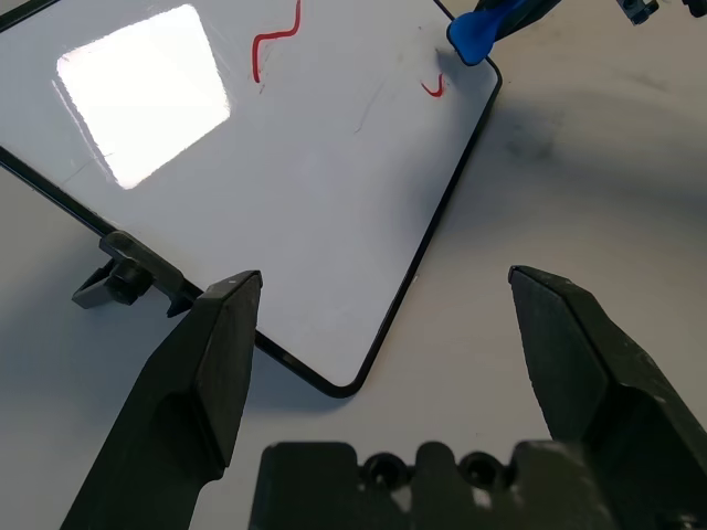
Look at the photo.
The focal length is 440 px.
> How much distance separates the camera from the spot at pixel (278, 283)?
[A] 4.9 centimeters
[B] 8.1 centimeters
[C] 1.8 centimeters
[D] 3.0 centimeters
B
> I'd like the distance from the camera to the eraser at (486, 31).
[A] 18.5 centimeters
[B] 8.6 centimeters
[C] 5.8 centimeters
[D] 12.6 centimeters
D
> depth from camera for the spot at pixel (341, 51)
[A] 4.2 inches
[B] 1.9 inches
A
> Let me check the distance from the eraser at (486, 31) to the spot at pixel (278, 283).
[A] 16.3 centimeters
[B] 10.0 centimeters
B
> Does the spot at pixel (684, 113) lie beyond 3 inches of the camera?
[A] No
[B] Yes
B
